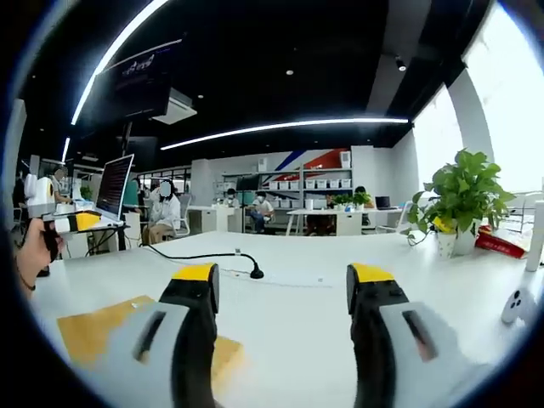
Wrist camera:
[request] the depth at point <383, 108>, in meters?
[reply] 3.066 m
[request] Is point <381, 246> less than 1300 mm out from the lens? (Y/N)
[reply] Y
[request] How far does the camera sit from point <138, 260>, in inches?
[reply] 17.0 in
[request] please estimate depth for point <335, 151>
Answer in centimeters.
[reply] 523.1 cm
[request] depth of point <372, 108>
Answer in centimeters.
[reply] 315.6 cm
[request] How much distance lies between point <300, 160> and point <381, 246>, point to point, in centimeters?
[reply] 497.7 cm
